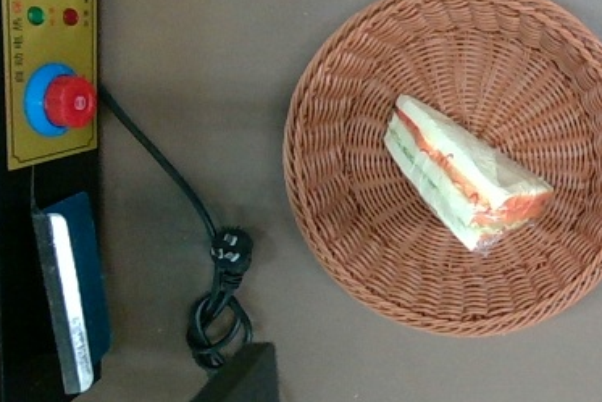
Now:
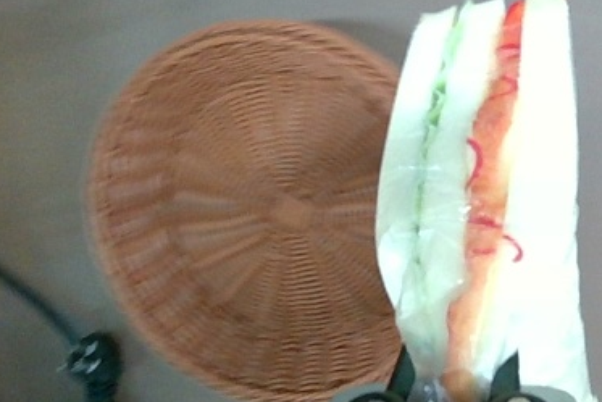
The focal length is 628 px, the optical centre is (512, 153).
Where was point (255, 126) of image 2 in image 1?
[452, 74]
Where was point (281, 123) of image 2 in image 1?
[478, 77]
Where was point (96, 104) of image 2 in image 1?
[298, 17]
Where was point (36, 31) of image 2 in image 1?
out of view
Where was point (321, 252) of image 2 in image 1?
hidden
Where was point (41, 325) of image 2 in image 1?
[181, 209]
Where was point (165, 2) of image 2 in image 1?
out of view
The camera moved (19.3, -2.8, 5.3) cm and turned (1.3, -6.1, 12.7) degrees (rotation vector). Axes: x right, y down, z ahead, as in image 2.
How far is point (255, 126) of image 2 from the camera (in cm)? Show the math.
Same point in image 1: (452, 74)
Lens distortion: small
With the camera's turn undone = (452, 74) rotated by (-1.3, 6.1, -12.7) degrees = (504, 96)
Shift in x = 504 − 255 = 249 px
Pixels from centre = 504 − 512 = -8 px
Depth = (focal length × move right − pixels from centre × move ahead) / shift = (628 × 19.3 − (-8) × 5.3) / 249 = (12120.4 − (-42.4)) / 249 = 12162.8 / 249 = 48.8 cm
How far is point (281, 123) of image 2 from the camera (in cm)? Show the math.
Same point in image 1: (478, 77)
Lens distortion: small
With the camera's turn undone = (478, 77) rotated by (-1.3, 6.1, -12.7) degrees = (530, 93)
Shift in x = 530 − 281 = 249 px
Pixels from centre = 530 − 512 = 18 px
Depth = (focal length × move right − pixels from centre × move ahead) / shift = (628 × 19.3 − 18 × 5.3) / 249 = (12120.4 − 95.4) / 249 = 12025 / 249 = 48.3 cm
